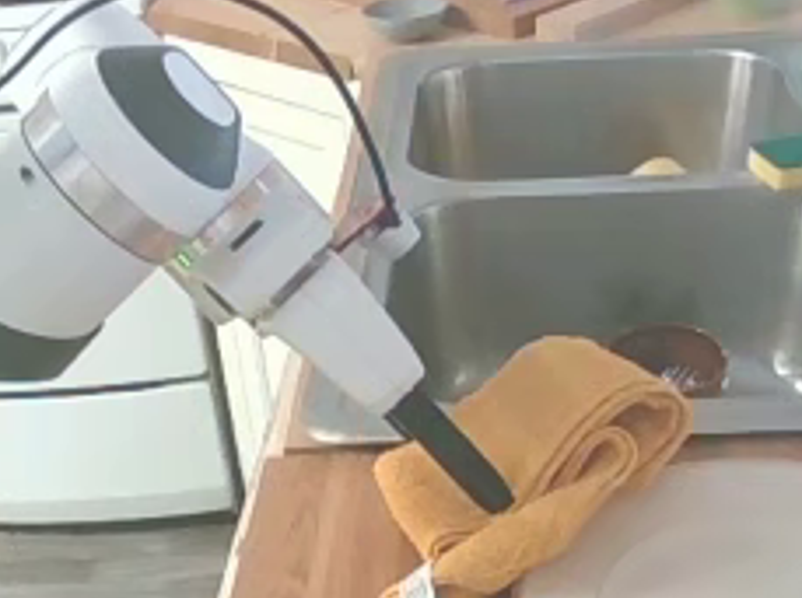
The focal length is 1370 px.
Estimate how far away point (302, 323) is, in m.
0.679
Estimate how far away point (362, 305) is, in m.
0.679
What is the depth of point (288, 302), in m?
0.683
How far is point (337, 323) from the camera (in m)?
0.679
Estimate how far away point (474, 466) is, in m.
0.752
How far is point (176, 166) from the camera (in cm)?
61.6
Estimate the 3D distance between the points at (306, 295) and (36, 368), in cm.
13.6
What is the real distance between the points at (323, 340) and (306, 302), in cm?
2.1
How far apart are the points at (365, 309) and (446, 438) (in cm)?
10.0
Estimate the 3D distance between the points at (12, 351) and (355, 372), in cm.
16.6
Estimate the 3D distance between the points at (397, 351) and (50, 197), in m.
0.183
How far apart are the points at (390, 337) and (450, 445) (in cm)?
8.9
